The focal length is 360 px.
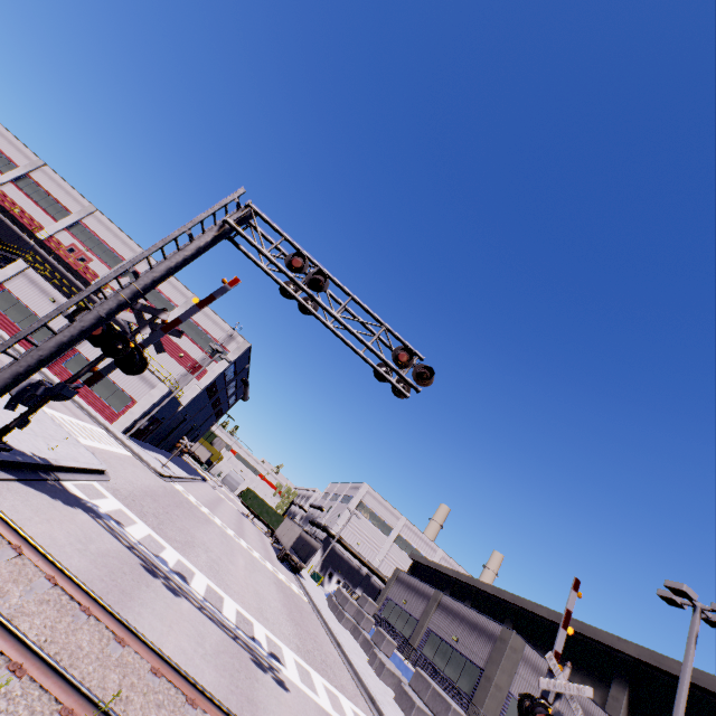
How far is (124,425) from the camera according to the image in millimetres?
29172

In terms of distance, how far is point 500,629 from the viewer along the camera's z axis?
69.7 feet

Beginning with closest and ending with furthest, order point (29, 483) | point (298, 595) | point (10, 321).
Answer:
1. point (29, 483)
2. point (298, 595)
3. point (10, 321)

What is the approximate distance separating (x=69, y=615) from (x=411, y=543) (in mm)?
58556

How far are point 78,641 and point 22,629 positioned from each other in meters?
0.93

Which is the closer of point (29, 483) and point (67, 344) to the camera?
point (67, 344)

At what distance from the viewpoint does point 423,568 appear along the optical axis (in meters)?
47.2

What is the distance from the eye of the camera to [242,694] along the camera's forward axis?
8.13 m

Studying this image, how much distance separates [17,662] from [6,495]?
531 centimetres

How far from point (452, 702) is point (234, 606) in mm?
12781

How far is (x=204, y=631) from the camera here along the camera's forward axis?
946cm

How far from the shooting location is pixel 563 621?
11.6 metres

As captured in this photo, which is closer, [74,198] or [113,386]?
[113,386]

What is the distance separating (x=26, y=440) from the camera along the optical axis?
1086 cm

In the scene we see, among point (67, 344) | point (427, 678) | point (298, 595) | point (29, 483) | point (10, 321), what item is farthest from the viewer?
point (10, 321)

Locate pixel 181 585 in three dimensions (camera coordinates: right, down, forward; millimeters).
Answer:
(-5456, 7050, 11086)

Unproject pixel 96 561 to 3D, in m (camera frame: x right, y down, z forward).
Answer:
(-6.12, 4.75, 8.38)

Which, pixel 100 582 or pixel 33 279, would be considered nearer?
pixel 100 582

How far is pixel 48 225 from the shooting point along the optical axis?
132ft

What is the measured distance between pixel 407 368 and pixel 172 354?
3644 cm

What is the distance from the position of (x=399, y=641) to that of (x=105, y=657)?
28856 millimetres

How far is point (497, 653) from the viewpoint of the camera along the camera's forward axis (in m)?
20.0

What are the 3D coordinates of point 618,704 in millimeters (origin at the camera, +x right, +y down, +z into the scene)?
(15212, 20250, 20938)
